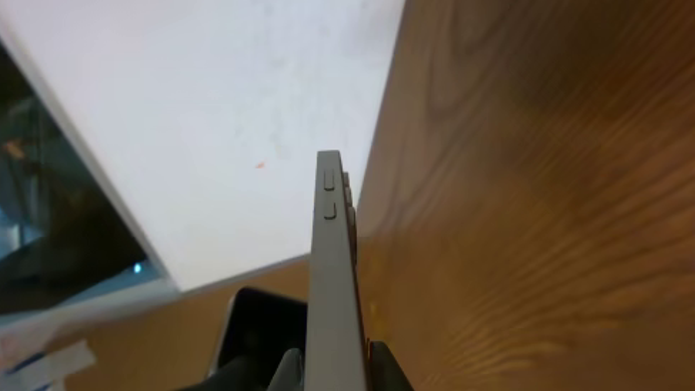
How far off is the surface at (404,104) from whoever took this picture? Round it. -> Roughly 21 inches.
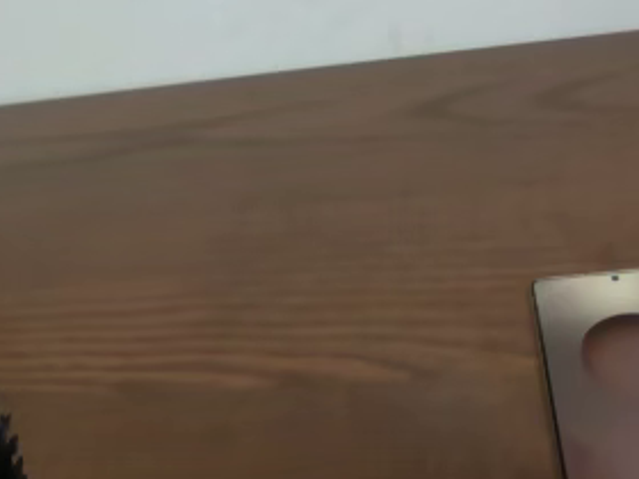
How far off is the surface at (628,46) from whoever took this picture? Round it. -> Roughly 21 inches.
